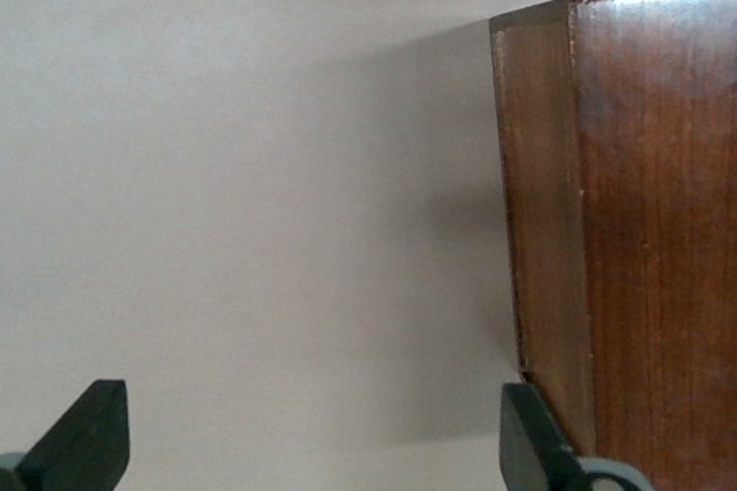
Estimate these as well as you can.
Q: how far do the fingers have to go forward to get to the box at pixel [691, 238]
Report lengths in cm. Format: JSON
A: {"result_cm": 22.2}
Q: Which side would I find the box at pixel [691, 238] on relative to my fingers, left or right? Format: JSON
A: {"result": "right"}
